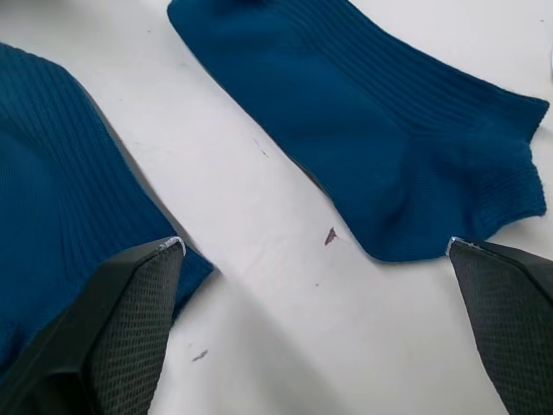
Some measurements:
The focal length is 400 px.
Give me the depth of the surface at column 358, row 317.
The camera is 13.7cm from the surface at column 358, row 317.

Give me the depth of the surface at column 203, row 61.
The camera is 19.0cm from the surface at column 203, row 61.

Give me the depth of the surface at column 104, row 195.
The camera is 15.2cm from the surface at column 104, row 195.

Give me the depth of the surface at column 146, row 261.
The camera is 8.0cm from the surface at column 146, row 261.

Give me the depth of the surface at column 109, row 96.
The camera is 18.8cm from the surface at column 109, row 96.

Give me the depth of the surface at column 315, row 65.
The camera is 18.2cm from the surface at column 315, row 65.

